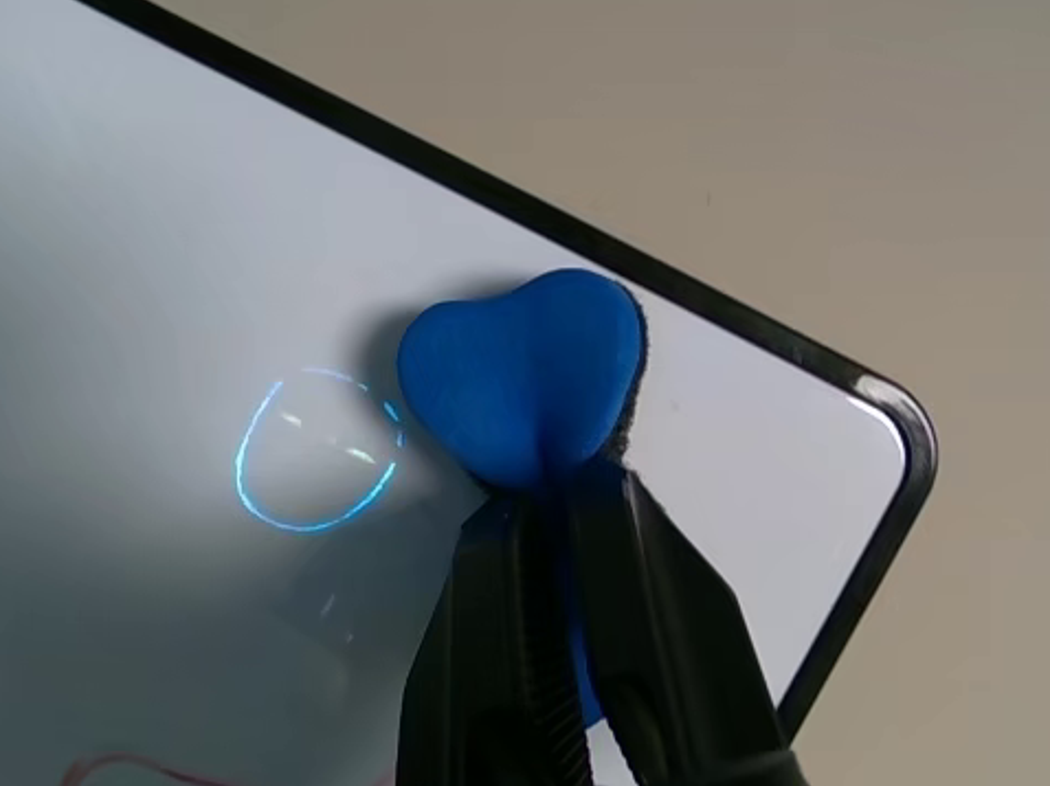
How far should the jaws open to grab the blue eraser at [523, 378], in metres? Roughly 0.037 m.
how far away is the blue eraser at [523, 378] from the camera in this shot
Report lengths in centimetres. Its depth is about 13.4 cm.
